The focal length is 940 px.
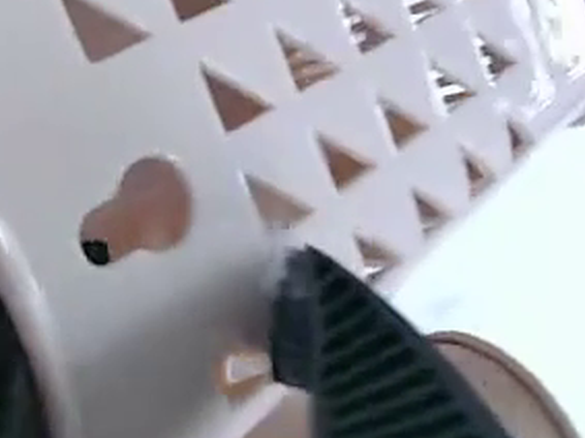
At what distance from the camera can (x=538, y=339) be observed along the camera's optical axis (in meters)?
0.304

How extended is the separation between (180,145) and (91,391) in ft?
0.115

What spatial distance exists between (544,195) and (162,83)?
0.692ft

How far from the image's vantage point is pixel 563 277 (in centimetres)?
31.5

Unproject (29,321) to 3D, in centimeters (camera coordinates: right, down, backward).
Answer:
(-3.1, 1.2, -10.9)

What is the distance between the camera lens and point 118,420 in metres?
0.117

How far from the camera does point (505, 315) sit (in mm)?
296

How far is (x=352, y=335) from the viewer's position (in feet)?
0.383

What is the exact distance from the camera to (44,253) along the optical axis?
0.110m

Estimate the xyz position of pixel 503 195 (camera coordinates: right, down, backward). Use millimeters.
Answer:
(64, -8, -300)

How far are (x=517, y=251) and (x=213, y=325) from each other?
190 millimetres

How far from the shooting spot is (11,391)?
0.103 m

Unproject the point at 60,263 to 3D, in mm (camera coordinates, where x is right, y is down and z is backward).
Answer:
(-28, 5, -111)

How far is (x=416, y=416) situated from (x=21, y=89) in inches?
2.27

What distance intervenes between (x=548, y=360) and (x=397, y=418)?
21.6 centimetres

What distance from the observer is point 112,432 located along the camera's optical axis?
11.6 cm

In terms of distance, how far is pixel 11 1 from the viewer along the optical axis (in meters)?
0.108

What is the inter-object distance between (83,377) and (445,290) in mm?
181
